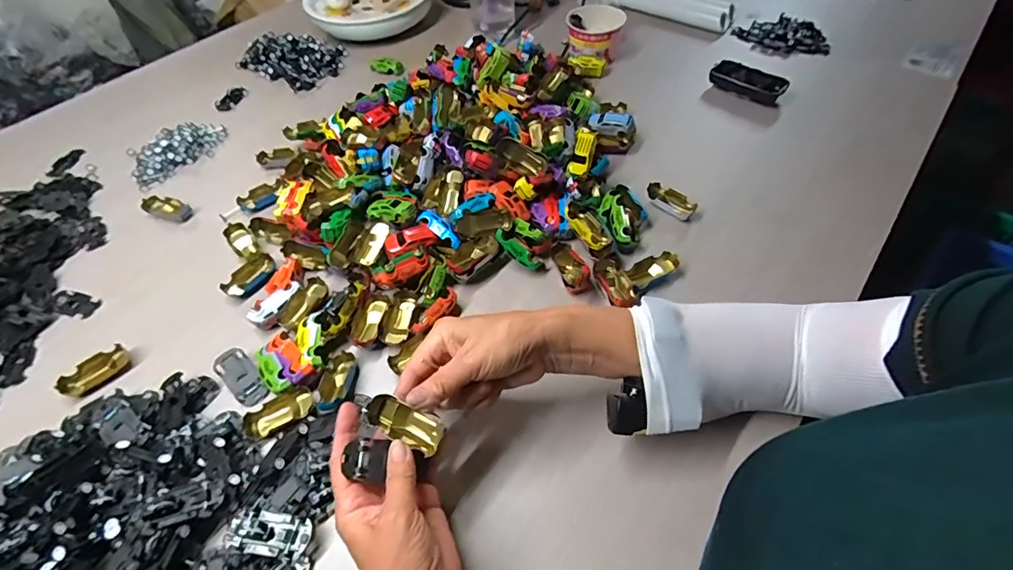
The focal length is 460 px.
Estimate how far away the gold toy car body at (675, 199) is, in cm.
57.5
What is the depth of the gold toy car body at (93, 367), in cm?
48.4
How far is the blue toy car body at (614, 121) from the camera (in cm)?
63.9
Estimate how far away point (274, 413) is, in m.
0.431
